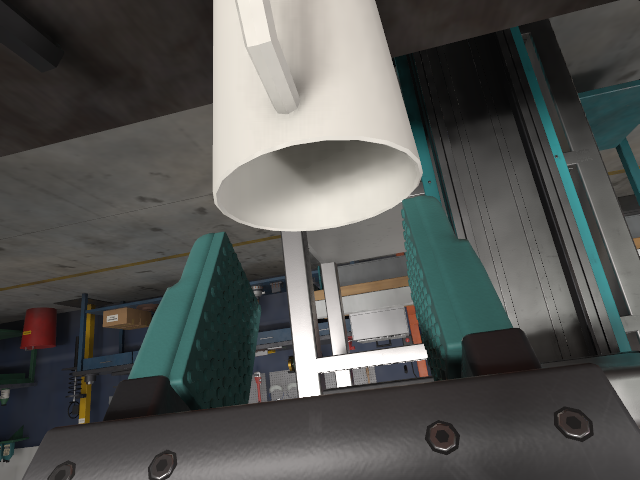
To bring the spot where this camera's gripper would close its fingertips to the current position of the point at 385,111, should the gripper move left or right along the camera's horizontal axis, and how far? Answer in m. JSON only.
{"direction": "right", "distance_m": 0.028}

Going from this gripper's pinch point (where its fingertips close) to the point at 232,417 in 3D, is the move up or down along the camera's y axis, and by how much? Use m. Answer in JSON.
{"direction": "down", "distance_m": 0.023}

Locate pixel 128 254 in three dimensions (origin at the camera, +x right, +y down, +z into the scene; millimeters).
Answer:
(-1686, 128, 3487)

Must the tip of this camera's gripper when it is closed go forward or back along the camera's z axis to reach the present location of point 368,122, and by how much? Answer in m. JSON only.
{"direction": "forward", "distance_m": 0.037}

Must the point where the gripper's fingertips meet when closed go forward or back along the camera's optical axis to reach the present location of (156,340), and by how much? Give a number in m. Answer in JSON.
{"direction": "back", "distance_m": 0.039}

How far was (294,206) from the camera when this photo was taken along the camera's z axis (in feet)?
0.86

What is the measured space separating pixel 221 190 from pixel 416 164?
10.2cm

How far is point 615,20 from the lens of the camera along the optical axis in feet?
5.20

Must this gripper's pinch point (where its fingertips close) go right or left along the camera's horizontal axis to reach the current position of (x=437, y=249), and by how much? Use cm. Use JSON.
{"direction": "right", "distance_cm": 2.7}

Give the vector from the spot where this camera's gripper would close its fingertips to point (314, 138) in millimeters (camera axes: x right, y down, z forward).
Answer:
(-3, -48, 29)

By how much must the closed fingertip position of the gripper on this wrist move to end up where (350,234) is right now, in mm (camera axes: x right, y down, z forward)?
(62, -18, 688)

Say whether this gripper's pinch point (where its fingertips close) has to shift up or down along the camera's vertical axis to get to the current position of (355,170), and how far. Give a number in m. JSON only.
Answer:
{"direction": "up", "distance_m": 0.053}

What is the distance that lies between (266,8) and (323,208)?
0.469ft

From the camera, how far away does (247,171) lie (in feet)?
0.81

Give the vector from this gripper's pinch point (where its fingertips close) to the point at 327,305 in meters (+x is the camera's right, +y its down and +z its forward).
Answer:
(0.018, 0.159, 0.871)

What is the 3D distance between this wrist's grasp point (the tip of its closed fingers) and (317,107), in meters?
0.07

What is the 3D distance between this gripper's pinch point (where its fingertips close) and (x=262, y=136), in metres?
0.07

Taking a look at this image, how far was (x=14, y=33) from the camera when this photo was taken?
0.834ft

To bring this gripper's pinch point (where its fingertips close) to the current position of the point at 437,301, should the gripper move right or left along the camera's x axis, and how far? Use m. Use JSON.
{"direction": "right", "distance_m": 0.024}

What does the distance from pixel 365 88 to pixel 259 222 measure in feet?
0.35
